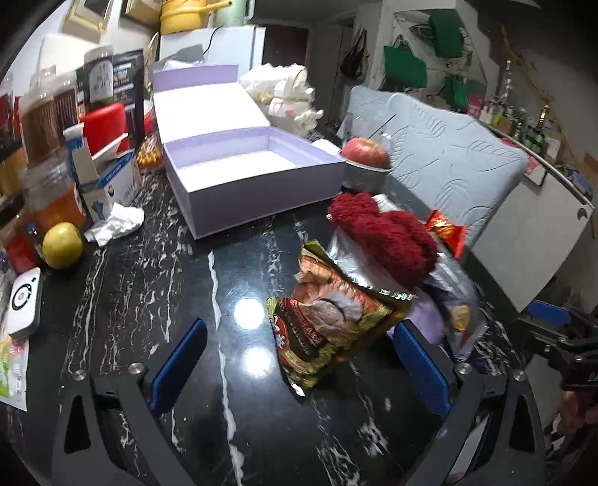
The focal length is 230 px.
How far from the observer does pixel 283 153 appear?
41.8cm

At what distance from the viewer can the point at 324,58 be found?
8.100ft

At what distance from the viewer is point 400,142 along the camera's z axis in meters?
0.540

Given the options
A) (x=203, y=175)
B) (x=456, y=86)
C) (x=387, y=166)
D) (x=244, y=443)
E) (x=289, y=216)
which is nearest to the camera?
(x=244, y=443)

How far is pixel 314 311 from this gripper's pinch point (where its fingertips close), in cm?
1.4

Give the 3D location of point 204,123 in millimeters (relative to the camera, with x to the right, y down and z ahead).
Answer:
(-181, -250, 367)

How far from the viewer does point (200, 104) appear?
388mm

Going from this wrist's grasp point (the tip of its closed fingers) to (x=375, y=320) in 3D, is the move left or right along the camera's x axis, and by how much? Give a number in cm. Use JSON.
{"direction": "right", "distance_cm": 3.9}

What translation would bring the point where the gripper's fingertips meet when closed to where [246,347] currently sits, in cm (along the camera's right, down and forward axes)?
(-3.7, 3.5, 2.7)

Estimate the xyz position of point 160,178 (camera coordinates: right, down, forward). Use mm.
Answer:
(-242, -131, 340)

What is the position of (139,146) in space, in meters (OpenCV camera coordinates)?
(-0.339, -0.227, 0.366)

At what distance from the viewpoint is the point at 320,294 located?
4.75 inches

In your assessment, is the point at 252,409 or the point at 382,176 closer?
the point at 252,409

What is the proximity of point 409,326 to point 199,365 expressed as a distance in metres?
0.139

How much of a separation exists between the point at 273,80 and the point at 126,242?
0.515 metres

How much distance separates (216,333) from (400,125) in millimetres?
665

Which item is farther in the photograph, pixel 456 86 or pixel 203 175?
pixel 456 86

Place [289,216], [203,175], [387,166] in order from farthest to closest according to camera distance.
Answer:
[203,175]
[387,166]
[289,216]

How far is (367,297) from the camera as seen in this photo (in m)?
0.111

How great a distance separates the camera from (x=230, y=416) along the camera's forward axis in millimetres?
117

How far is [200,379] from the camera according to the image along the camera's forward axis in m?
0.133

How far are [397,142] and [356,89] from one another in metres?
0.590

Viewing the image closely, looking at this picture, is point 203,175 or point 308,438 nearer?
point 308,438

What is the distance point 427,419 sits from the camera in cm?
11.9

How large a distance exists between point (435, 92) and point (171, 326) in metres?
2.779

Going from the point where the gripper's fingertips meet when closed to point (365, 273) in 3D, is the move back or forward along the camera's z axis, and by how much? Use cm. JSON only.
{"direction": "forward", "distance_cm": 3.2}

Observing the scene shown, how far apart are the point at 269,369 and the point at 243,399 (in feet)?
0.096
